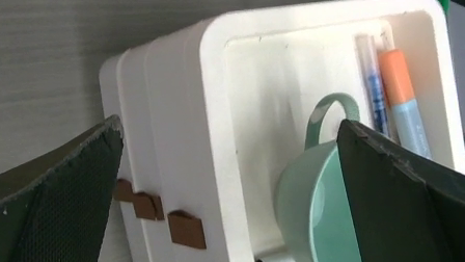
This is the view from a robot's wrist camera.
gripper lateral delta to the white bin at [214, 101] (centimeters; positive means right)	-1.3
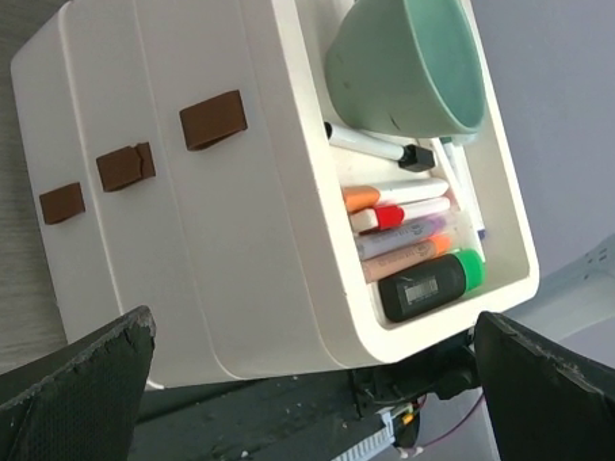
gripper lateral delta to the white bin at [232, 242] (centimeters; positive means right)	-4.7
